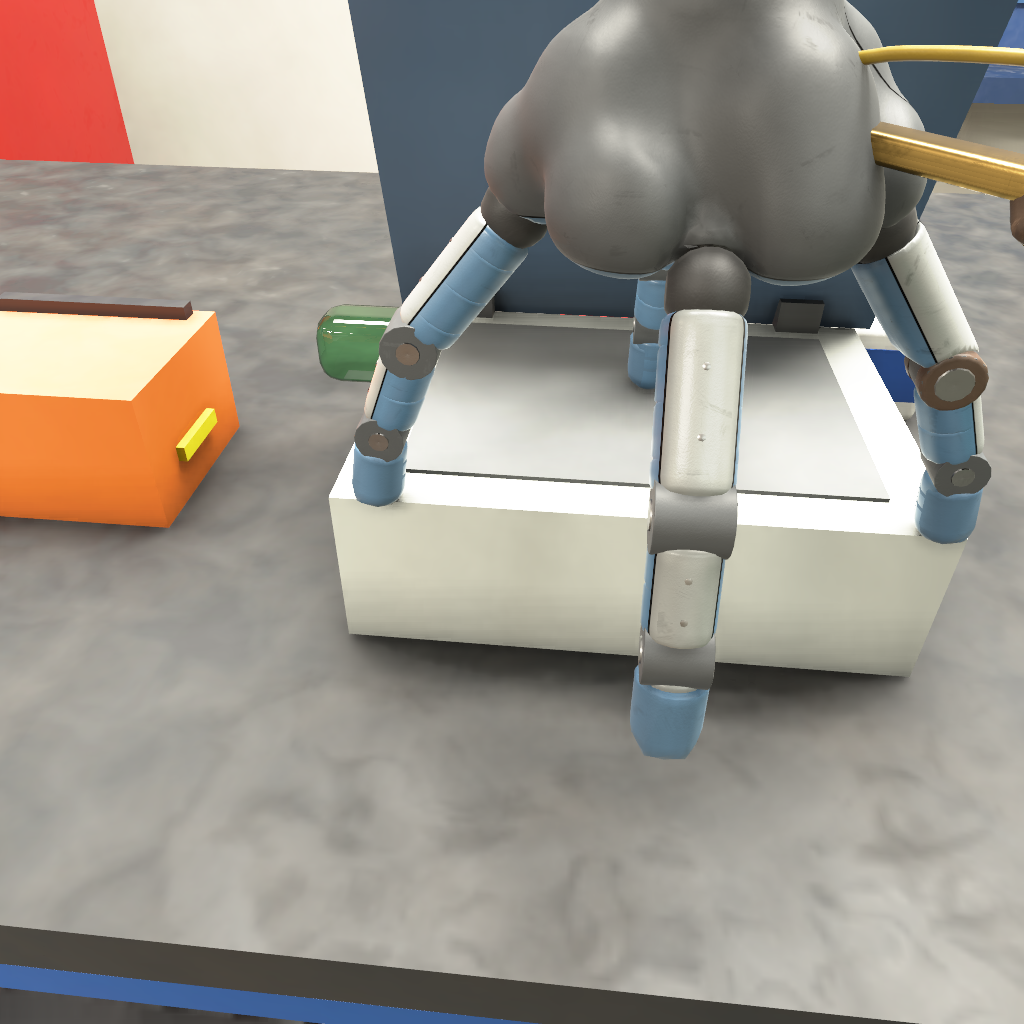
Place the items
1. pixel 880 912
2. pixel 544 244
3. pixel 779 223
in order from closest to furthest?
pixel 779 223 < pixel 880 912 < pixel 544 244

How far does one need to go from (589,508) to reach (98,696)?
23.0 cm

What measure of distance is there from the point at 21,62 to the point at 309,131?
0.890 meters

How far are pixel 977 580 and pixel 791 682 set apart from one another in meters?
0.135

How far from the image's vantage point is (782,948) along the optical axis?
28.4cm

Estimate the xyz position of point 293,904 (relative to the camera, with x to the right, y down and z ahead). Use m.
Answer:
(-0.077, 0.138, 0.295)

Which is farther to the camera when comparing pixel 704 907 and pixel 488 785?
pixel 488 785

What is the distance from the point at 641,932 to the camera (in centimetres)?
28.8

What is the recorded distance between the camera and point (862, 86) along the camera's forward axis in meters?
0.209

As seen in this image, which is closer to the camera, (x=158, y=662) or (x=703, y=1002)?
(x=703, y=1002)

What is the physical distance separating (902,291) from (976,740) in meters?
0.201

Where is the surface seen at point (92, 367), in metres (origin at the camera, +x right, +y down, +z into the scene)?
(-0.223, -0.077, 0.448)

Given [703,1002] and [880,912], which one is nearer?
[703,1002]

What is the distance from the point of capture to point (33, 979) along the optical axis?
0.313 meters

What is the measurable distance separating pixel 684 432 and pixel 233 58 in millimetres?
2327

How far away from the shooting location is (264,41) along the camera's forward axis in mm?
2088

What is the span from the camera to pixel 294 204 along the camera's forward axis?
0.940 metres

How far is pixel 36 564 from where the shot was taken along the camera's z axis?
0.441 metres

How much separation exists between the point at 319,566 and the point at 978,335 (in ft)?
1.831

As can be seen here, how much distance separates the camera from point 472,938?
28.6 centimetres

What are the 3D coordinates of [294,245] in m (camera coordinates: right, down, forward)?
(-0.215, -0.264, 0.833)

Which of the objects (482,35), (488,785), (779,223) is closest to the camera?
(779,223)

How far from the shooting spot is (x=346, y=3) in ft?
6.630
